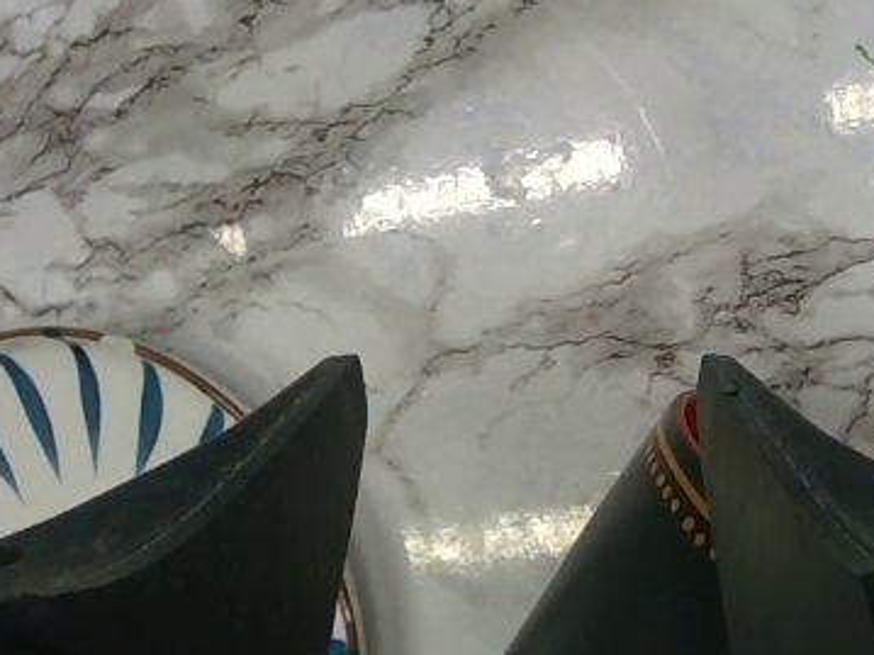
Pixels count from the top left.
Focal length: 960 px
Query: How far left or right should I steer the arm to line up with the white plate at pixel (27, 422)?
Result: Left: 6.7 inches
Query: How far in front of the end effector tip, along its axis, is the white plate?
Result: Around 3.2 inches
